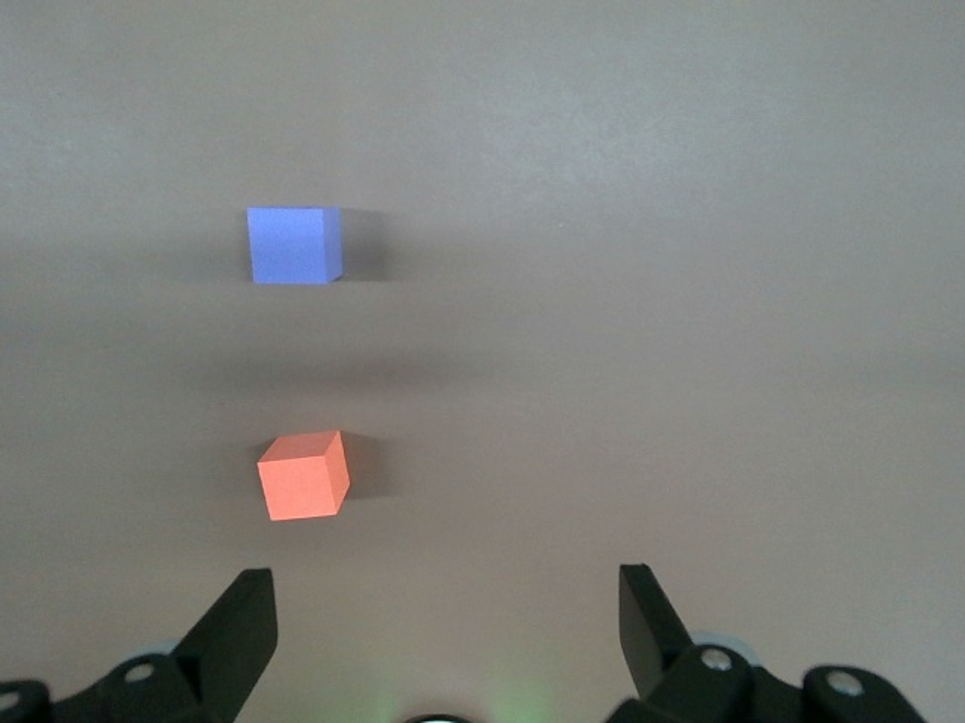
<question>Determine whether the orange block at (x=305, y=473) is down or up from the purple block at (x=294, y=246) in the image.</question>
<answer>Down</answer>
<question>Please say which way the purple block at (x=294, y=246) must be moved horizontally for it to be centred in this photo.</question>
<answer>Right</answer>
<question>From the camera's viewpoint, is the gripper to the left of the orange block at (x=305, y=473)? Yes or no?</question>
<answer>No</answer>
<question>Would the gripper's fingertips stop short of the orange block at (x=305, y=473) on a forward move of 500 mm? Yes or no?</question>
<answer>No</answer>
